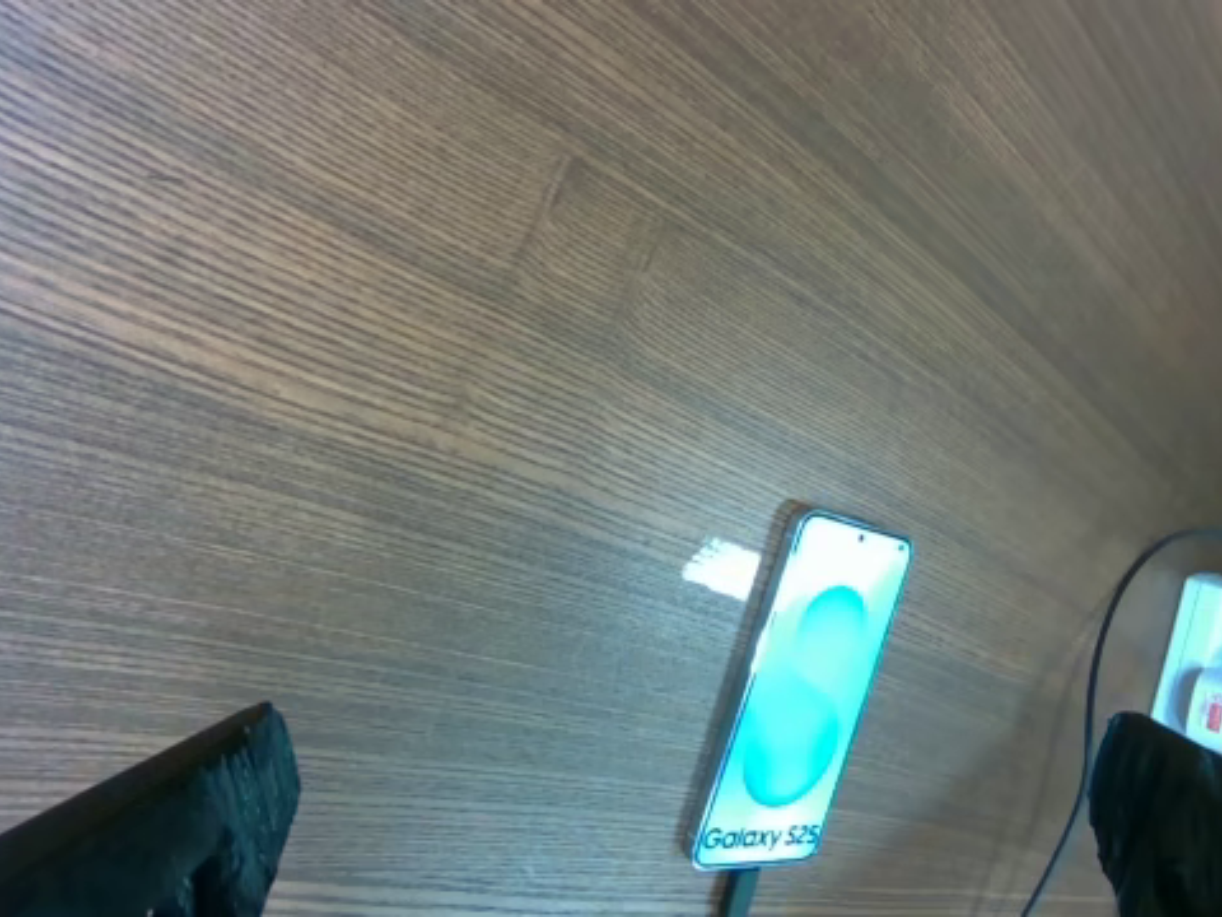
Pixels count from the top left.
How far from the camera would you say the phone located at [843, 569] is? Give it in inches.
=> 13.0 inches
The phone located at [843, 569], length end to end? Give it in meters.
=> 0.146 meters
